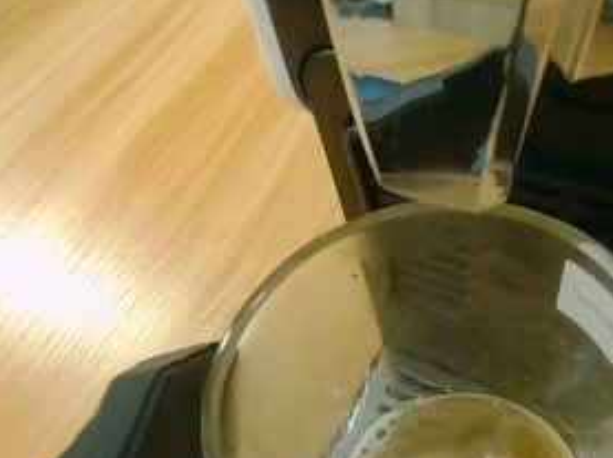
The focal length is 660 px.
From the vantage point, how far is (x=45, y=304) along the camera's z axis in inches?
10.72

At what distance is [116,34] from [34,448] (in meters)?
0.225

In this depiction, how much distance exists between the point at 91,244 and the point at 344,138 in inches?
7.24

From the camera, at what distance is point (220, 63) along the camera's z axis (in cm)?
35.1

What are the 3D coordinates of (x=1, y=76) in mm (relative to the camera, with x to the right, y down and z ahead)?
(-144, -69, 377)

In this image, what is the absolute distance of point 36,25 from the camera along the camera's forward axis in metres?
0.401

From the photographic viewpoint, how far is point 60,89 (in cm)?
36.0

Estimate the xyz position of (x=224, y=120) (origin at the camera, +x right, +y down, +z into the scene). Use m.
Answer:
(-0.034, -0.046, 0.323)

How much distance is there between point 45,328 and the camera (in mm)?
264

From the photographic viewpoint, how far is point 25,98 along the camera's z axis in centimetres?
36.1

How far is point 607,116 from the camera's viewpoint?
10.0 cm

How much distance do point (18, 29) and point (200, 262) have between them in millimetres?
199

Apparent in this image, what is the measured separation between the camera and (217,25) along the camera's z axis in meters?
0.372

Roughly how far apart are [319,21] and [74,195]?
8.56 inches

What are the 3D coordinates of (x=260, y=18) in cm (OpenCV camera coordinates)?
(-0.7, -3.4, 12.4)

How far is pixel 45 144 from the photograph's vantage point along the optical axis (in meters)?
0.335
